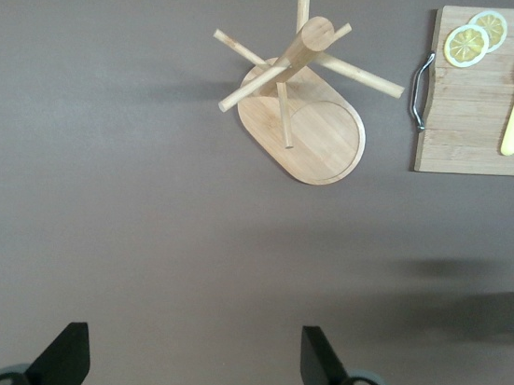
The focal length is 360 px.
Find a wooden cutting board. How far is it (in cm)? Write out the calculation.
Pixel: (469, 100)
Edges: (464, 172), (470, 7)
Size in pixels = √((470 - 464)² + (172 - 7)²) = 165 px
Real size ≈ 23.7 cm
Distance from the camera = focal length · real size / size in pixels = 360 · 23.7 / 165 = 51.7 cm
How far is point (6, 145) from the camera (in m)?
0.563
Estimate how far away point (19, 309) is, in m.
0.614
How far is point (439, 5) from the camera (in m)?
0.530
